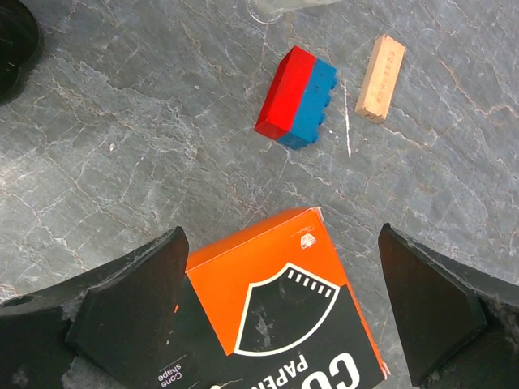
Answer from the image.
L/R offset from the jaws to the wooden block at x=372, y=105:
right: 76 mm
the orange-and-black cardboard carton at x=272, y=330 distance from lens:
214 mm
the orange-and-black cardboard carton lateral displacement from the gripper axis:
left: 7 mm
gripper advance to level with the wooden block at x=372, y=105:
168 mm
